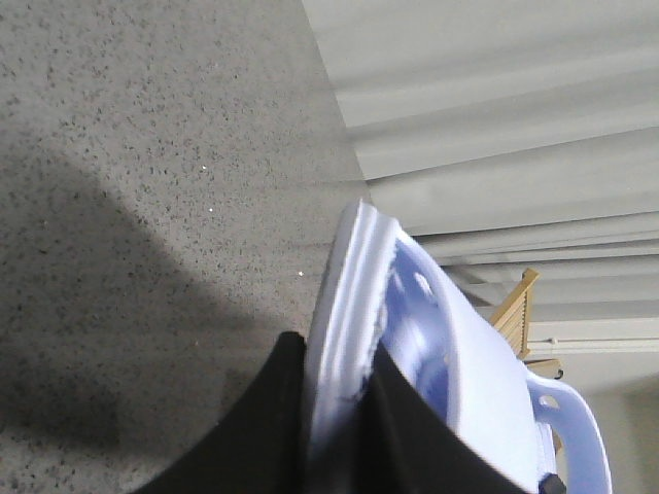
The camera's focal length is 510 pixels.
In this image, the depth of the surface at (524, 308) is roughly 107.6 cm.
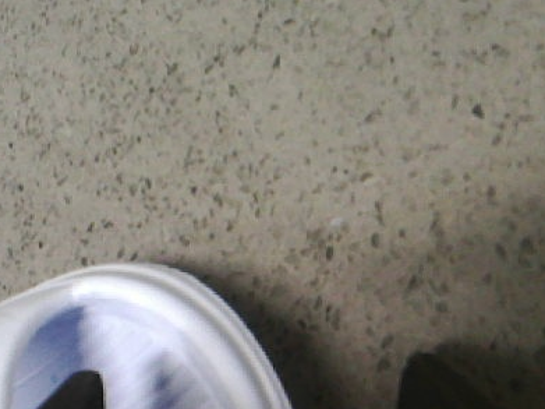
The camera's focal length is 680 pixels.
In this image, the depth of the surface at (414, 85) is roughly 15.2 cm.
